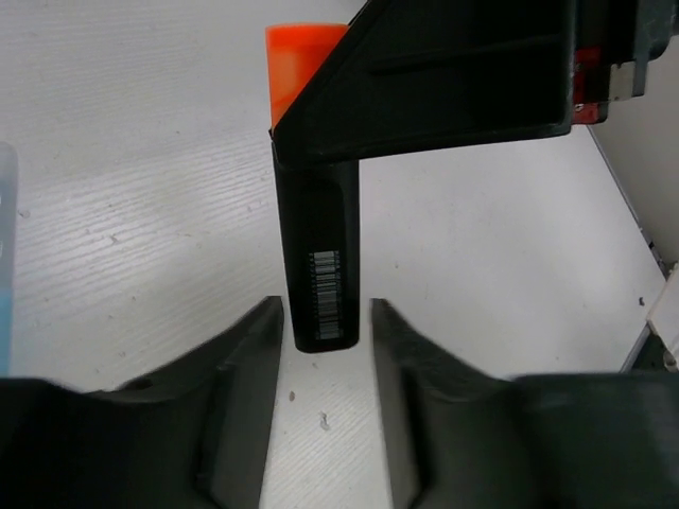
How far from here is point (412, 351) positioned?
9.3 centimetres

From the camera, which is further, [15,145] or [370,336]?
[370,336]

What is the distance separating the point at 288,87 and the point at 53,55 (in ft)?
0.641

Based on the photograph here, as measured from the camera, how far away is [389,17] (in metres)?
0.104

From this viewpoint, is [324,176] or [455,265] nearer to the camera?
[324,176]

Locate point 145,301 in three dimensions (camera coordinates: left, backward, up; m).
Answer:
(0.106, -0.223, -0.022)

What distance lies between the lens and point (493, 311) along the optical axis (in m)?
0.372

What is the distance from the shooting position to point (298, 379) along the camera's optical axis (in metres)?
0.258

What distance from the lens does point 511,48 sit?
0.103m

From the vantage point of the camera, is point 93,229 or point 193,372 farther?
point 93,229

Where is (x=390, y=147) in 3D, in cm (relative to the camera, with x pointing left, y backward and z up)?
(-1.3, -11.3, 3.1)

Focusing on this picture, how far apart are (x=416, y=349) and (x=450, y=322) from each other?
0.843ft

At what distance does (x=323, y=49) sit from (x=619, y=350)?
50.7 centimetres

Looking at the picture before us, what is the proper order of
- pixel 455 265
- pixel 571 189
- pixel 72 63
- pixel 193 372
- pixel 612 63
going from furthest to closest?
1. pixel 571 189
2. pixel 455 265
3. pixel 72 63
4. pixel 612 63
5. pixel 193 372

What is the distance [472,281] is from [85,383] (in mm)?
296

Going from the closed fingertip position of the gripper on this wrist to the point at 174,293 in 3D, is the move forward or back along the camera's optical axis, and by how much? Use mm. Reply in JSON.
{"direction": "forward", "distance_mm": 82}

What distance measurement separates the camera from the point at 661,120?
22.77 inches

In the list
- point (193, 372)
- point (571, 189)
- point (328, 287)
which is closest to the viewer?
point (193, 372)

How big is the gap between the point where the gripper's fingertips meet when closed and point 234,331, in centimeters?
4.7

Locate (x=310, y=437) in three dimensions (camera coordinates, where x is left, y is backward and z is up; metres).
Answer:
(0.020, -0.252, -0.108)

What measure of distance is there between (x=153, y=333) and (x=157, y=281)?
2.8 centimetres

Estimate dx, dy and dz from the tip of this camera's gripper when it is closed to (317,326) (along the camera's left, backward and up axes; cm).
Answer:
(0.3, 0.8, -0.6)

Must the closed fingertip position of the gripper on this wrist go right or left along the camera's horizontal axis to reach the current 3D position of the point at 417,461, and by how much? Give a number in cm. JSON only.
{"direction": "right", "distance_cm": 1.9}

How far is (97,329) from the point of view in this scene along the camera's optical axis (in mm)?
207

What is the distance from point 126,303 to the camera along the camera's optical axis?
8.56 inches

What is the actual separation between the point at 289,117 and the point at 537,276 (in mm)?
382

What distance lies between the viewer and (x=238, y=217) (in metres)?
0.264
